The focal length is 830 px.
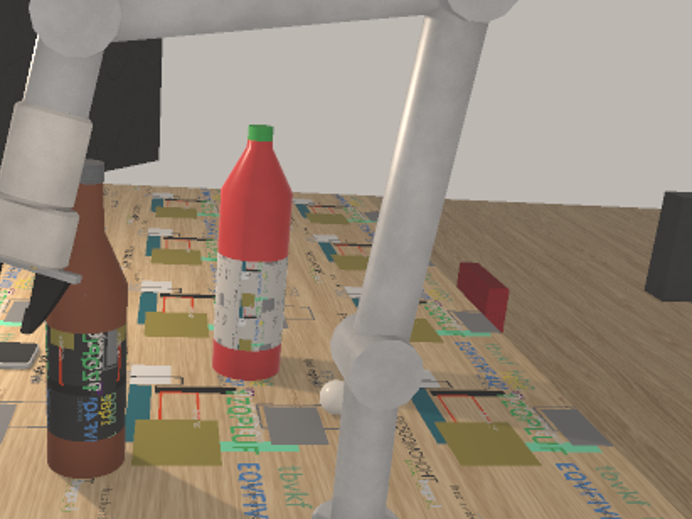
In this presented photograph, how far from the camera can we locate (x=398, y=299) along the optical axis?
2.083 ft

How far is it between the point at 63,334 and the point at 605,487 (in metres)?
0.566

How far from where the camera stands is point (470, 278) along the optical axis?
2.660 m

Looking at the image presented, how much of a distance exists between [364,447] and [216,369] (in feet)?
1.384

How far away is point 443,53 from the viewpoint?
0.591m

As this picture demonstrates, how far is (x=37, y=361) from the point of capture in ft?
3.363

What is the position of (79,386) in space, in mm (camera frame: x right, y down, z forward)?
(-247, 118, 757)

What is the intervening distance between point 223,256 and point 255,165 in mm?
118

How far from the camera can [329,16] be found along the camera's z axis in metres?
0.580

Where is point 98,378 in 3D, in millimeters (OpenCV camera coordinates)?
(-231, 111, 761)

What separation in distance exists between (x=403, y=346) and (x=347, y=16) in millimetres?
244

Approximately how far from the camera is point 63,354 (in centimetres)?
74.9

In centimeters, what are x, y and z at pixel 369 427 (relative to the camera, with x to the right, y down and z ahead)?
(1.8, 13.3, 66.2)

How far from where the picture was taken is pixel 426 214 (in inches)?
24.43

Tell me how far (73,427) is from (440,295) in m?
0.797

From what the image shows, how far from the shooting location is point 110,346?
0.760m

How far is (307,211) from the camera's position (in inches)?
77.19
